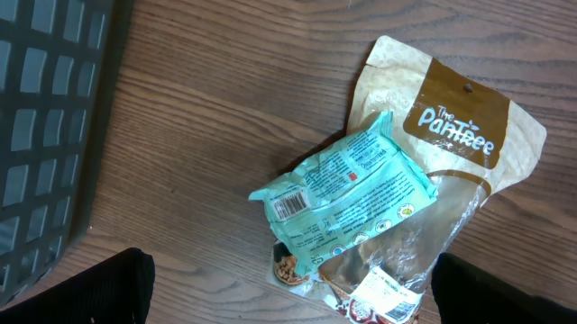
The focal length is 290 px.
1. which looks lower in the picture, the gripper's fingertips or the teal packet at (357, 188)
the gripper's fingertips
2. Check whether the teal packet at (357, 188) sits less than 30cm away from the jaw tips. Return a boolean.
true
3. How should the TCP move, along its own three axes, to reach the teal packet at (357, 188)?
5.0cm right, 3.9cm down, 11.4cm forward
